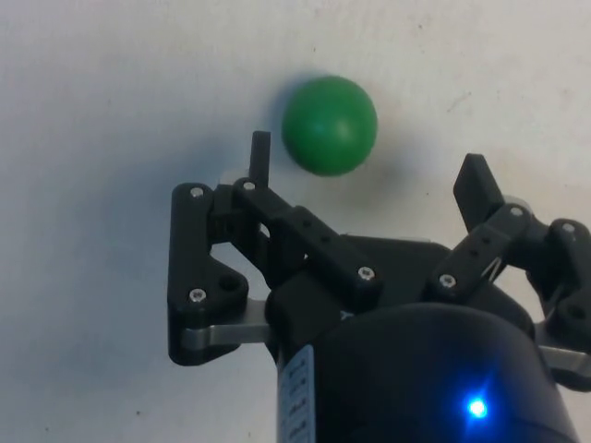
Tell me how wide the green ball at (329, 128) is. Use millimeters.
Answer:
Looks like 41 mm.
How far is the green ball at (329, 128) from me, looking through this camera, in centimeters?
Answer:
23.2 cm from the camera.
